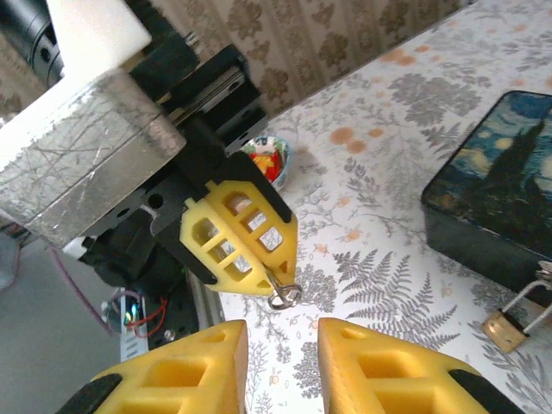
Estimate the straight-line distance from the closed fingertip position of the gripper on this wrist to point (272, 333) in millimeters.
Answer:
318

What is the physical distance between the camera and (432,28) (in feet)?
2.10

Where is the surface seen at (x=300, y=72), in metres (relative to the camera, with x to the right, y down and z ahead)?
(0.046, -0.280, 0.704)

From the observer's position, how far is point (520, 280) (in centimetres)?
30.0

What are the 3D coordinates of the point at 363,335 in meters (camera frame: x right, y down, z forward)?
(0.020, 0.030, 0.078)

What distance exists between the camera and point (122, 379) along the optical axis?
6.4 cm

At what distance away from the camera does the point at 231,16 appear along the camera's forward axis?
1.944ft

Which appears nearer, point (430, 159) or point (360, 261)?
point (360, 261)

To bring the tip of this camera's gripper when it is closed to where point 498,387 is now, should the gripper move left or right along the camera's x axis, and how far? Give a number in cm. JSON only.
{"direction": "right", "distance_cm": 18.7}

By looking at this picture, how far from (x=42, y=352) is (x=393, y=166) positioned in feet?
1.95

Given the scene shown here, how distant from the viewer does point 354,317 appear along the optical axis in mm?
367

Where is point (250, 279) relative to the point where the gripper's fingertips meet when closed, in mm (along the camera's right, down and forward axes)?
(-14, -3, 59)

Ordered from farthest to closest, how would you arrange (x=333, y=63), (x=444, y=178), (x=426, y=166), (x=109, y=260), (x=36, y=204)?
(x=333, y=63), (x=426, y=166), (x=109, y=260), (x=444, y=178), (x=36, y=204)

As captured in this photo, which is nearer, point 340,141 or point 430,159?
point 430,159

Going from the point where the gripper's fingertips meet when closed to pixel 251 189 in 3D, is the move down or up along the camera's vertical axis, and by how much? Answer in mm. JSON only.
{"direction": "up", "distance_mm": 43}

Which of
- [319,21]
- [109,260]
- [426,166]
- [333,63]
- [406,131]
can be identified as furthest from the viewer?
[333,63]

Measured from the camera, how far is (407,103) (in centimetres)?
54.0

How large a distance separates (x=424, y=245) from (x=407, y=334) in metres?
0.10

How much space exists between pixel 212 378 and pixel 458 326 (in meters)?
0.33

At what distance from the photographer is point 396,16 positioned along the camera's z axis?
0.69 m

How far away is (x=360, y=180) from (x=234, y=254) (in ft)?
1.19

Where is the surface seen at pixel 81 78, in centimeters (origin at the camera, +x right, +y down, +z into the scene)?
(-4.2, -2.8, 7.1)

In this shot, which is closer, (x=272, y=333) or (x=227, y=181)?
(x=227, y=181)

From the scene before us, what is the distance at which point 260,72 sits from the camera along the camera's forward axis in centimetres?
67.6

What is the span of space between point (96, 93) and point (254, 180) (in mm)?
79

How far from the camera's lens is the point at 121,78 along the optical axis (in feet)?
0.24

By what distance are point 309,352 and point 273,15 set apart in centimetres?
57.0
